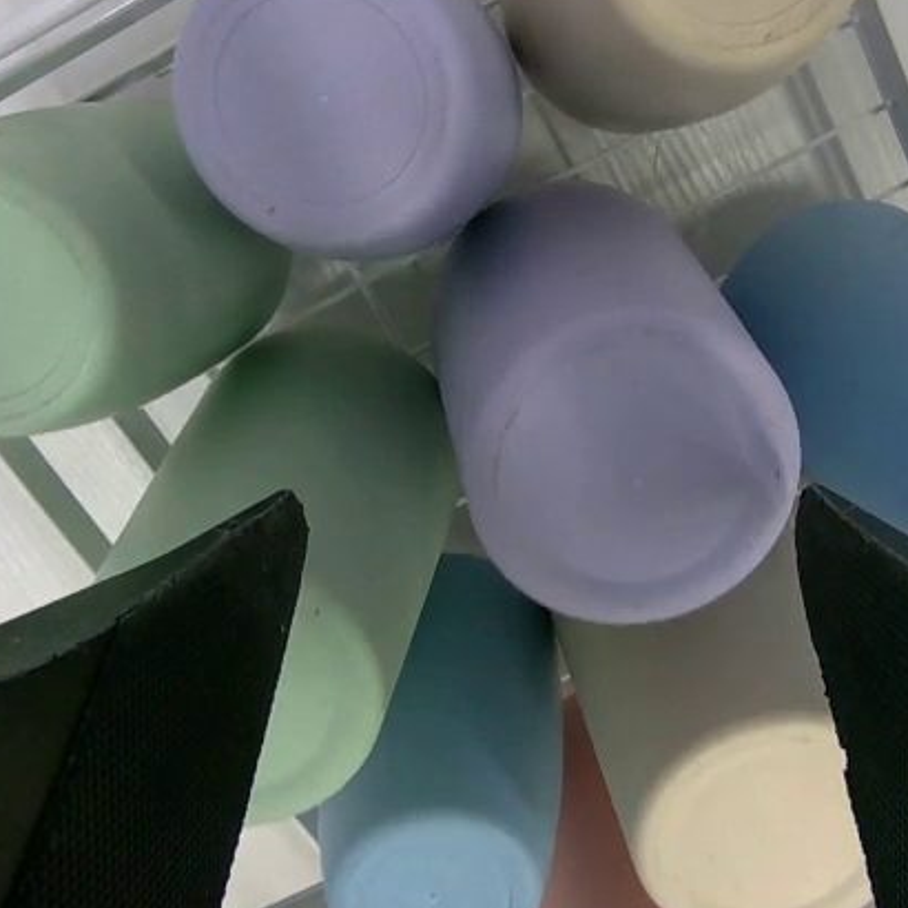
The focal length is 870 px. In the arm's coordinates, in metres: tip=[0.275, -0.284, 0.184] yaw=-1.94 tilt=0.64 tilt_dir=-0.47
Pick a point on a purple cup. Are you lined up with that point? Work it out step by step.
Purple cup: at (621, 421)
Spot straight below the gripper: (541, 499)
Gap right in the picture ≈ 0.014 m
Gap up in the picture ≈ 0.014 m
Picture right, in the arm's axes = (cos(yaw), sin(yaw)) = (cos(-1.94), sin(-1.94)) = (-0.361, -0.933)
Picture up, in the arm's axes = (-sin(yaw), cos(yaw)) = (0.933, -0.361)
Move = gap right × picture right + gap up × picture up = 0.014 × (-0.361, -0.933) + 0.014 × (0.933, -0.361) = (0.008, -0.018) m
Target = tip + move = (0.275, -0.284) + (0.008, -0.018) = (0.283, -0.302) m
Distance to move = √(0.008² + (-0.018)²) = 0.01970 m
Lined up (within 0.02 m)? 0.01970 < 0.02, so yes
